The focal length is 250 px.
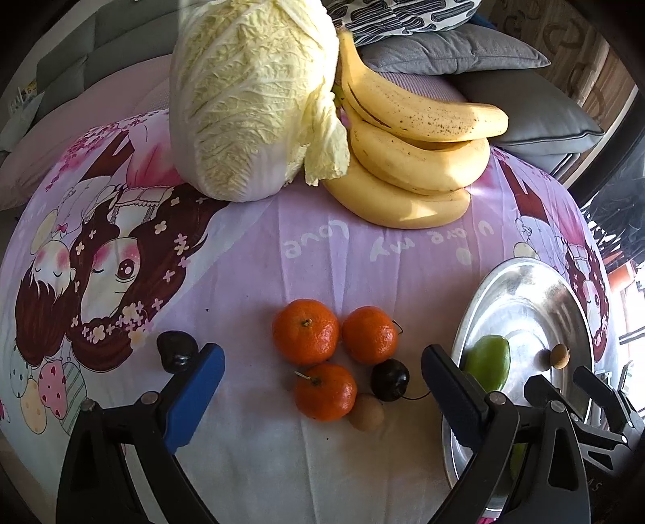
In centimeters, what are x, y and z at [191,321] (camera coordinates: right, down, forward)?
(-9.3, 3.1, 15.7)

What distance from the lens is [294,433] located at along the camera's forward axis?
0.136m

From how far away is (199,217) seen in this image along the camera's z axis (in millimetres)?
191

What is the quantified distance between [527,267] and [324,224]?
0.623ft

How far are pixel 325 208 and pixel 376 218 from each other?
43 mm

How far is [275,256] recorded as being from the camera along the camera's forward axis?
180 mm

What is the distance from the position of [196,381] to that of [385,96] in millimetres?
190

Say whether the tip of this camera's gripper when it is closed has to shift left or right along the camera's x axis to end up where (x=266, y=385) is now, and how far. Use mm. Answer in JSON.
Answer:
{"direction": "left", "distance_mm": 36}

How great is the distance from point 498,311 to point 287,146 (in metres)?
0.215

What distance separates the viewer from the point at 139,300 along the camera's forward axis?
0.158 metres

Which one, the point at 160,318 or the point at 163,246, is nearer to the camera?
the point at 160,318

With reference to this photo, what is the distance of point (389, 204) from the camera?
0.609ft

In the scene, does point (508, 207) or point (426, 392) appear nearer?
point (426, 392)

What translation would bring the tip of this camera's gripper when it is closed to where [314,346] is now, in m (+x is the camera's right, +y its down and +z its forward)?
(-0.004, 0.003, 0.003)

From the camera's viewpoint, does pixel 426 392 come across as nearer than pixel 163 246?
Yes

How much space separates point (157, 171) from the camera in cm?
21.0

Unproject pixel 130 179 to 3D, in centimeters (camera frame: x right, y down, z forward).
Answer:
(-21.5, -11.0, 20.0)

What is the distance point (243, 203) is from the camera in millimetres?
200

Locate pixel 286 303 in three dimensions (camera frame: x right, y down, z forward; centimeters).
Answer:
(-2.4, 1.8, 16.8)

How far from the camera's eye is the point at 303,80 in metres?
0.095

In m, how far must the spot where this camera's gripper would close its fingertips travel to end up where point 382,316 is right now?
0.042

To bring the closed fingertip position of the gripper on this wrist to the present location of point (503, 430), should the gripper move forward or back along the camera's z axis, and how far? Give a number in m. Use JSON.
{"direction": "back", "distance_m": 0.084}

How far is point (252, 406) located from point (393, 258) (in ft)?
0.497

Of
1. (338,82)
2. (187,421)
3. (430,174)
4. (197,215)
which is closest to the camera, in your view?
(187,421)

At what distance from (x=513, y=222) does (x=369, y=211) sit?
200 millimetres

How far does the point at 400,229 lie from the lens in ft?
0.670

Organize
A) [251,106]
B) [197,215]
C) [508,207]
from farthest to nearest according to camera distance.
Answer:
[508,207] > [197,215] > [251,106]
